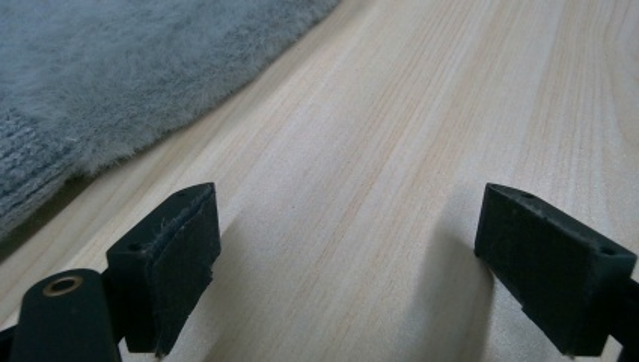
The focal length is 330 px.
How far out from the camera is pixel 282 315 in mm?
95

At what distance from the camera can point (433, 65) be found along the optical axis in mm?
143

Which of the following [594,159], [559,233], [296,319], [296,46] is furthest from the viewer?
[296,46]

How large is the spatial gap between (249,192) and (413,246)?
5.8 centimetres

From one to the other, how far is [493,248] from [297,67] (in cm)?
10.4

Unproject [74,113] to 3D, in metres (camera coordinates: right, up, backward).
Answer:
(-0.095, 0.026, -0.126)

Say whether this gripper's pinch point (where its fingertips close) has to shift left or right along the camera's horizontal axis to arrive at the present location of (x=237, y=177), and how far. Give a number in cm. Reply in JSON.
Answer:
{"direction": "left", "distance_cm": 3.9}

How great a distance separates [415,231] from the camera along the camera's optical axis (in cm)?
10.8

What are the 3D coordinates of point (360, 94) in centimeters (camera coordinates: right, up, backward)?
(1.7, 3.6, -13.5)

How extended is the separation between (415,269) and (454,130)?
0.191 ft

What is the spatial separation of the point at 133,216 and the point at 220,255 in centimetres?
3.3

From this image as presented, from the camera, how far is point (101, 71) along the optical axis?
0.447 ft

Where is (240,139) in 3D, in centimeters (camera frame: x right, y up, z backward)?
(-3.0, 1.6, -12.3)

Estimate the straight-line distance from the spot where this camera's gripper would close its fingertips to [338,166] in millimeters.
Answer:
14

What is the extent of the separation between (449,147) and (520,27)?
0.084 metres

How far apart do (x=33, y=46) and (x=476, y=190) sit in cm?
19.3

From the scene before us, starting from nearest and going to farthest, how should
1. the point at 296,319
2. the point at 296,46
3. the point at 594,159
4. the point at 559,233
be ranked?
1. the point at 559,233
2. the point at 296,319
3. the point at 594,159
4. the point at 296,46

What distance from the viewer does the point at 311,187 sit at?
0.114 meters

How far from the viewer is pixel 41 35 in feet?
0.478

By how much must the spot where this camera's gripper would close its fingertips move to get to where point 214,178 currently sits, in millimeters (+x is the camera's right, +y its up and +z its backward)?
(-47, 8, -2)

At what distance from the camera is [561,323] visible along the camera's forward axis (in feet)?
0.209

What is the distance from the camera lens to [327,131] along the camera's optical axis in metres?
0.126

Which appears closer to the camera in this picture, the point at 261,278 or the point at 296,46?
the point at 261,278

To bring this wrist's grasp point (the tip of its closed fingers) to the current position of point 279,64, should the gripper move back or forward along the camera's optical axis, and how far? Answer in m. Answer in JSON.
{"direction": "forward", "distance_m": 0.029}

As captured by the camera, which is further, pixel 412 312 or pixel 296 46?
pixel 296 46

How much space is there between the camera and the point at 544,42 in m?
0.151

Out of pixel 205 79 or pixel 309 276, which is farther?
pixel 205 79
